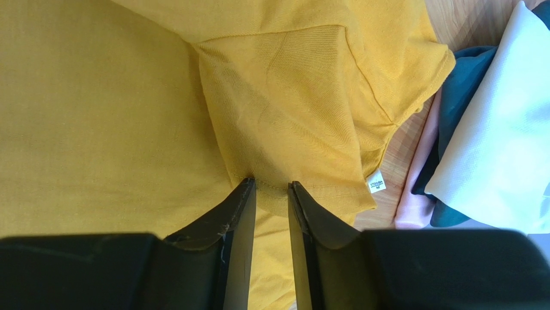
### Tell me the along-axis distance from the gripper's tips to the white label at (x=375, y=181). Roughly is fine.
53mm.

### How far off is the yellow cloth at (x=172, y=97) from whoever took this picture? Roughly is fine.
121mm.

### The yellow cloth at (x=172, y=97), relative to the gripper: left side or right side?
Left.

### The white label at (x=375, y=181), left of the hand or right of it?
Right.

